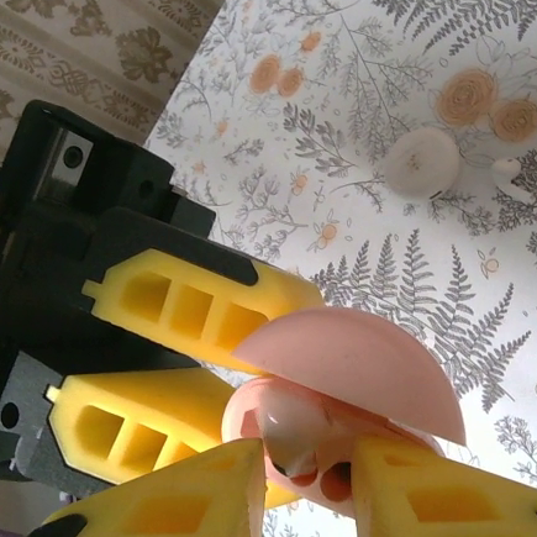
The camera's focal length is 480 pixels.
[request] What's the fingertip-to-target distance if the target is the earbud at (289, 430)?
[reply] Around 7 millimeters, I'd say.
